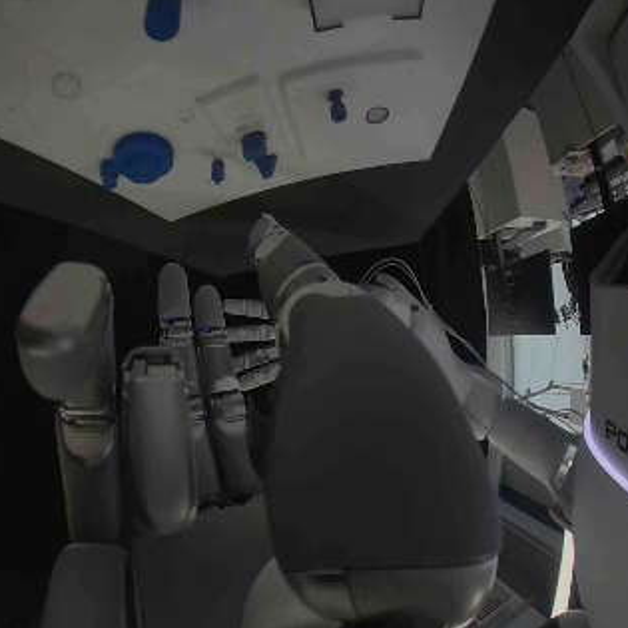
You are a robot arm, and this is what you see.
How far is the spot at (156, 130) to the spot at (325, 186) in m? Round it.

0.23 m

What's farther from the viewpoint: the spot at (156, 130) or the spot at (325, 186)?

the spot at (325, 186)

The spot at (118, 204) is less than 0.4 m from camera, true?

yes

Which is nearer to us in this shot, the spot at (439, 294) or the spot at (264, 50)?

the spot at (264, 50)

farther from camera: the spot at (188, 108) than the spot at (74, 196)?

no

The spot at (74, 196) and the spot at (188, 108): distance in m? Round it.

0.18 m

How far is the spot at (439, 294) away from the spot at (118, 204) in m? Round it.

1.31 m

